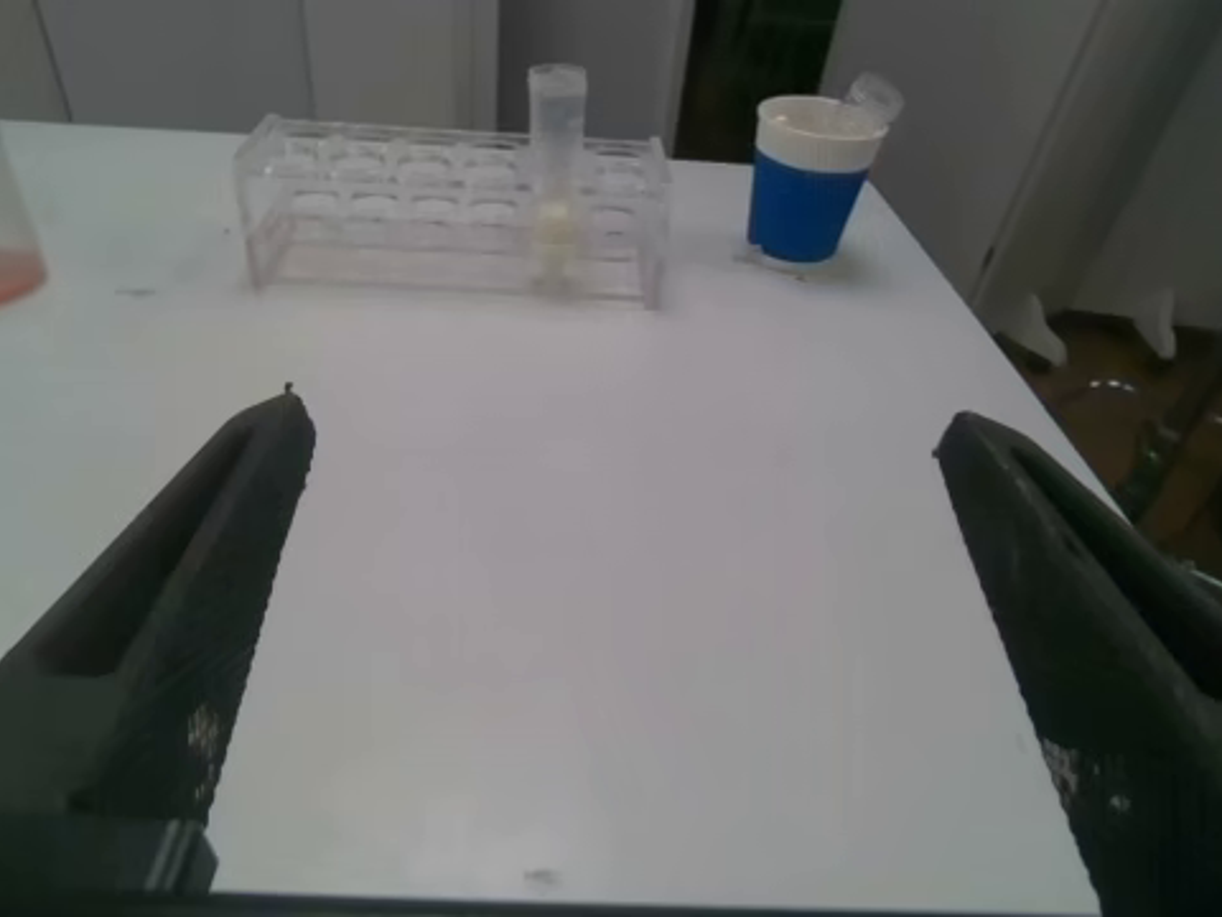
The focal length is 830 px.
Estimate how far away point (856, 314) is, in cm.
49.6
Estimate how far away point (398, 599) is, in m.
0.31
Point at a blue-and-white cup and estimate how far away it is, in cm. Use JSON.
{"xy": [821, 136], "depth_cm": 47.5}
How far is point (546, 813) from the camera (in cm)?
25.3
